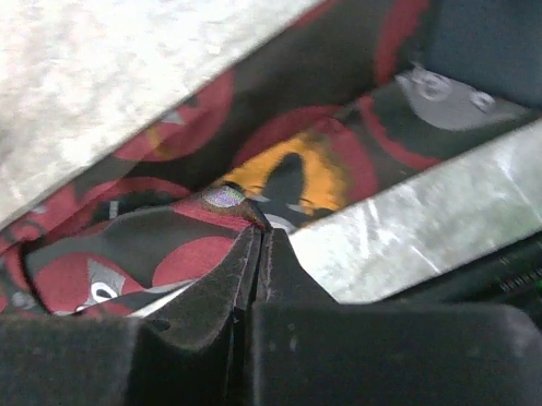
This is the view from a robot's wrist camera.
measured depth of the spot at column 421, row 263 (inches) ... 8.1
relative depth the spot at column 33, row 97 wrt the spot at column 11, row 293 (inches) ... -1.3
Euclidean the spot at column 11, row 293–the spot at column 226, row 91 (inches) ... 5.6
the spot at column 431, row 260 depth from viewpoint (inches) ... 8.0
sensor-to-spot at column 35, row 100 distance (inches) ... 7.6
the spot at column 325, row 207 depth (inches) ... 7.6
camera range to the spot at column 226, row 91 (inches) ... 7.0
